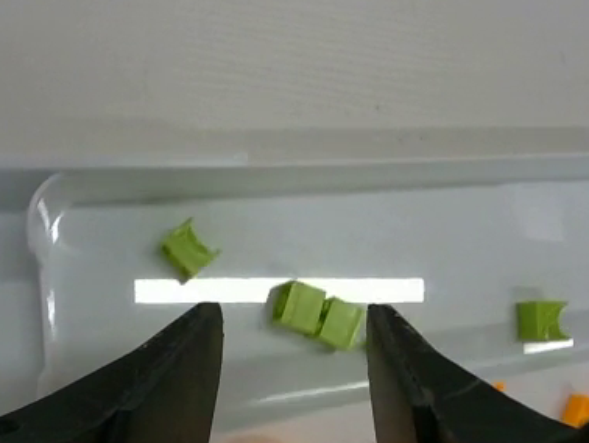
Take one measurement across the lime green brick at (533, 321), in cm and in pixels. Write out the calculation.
Actual size ≈ 1.6 cm
Edges: (518, 321), (558, 321)
Apparent size = 558 - 518 = 40 px
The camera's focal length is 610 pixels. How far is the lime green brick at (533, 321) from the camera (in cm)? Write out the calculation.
Distance from the camera = focal length * actual size / apparent size = 610 * 1.6 / 40 = 24.4 cm
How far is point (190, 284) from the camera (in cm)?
21.2
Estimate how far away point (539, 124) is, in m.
0.276
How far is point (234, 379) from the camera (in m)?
0.211
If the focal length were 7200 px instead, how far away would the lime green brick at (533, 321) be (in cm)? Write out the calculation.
Distance from the camera = focal length * actual size / apparent size = 7200 * 1.6 / 40 = 288.0 cm
